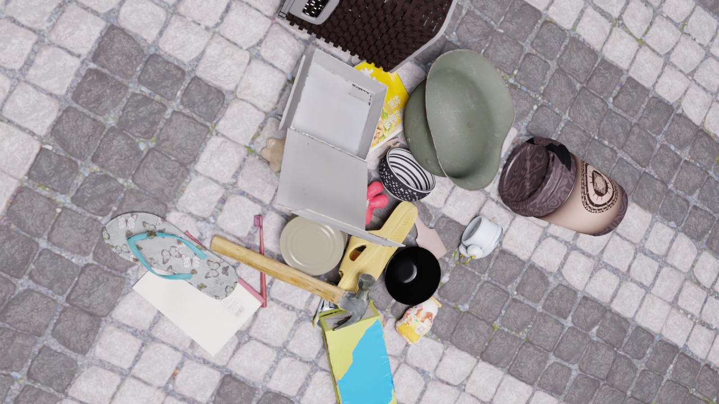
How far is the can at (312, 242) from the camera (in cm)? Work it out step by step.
Edges: (279, 236), (341, 257)
True size ≈ 12.9 cm
Apparent size = √((341 - 279)² + (257 - 236)²) = 65 px
Focal length ≈ 520 px
Distance from the camera = focal length · true size / apparent size = 520 · 12.9 / 65 = 103.2 cm
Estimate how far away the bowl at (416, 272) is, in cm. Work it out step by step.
Edges: (411, 246), (411, 306)
True size ≈ 12.7 cm
Apparent size = 306 - 246 = 60 px
Distance from the camera = focal length · true size / apparent size = 520 · 12.7 / 60 = 110.1 cm
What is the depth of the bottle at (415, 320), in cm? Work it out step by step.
Edges: (401, 336), (437, 300)
True size ≈ 10.9 cm
Apparent size = √((437 - 401)² + (336 - 300)²) = 51 px
Distance from the camera = focal length · true size / apparent size = 520 · 10.9 / 51 = 111.1 cm
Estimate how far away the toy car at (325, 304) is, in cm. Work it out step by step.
Edges: (332, 281), (314, 326)
True size ≈ 10.1 cm
Apparent size = √((332 - 314)² + (326 - 281)²) = 48 px
Distance from the camera = focal length · true size / apparent size = 520 · 10.1 / 48 = 109.4 cm
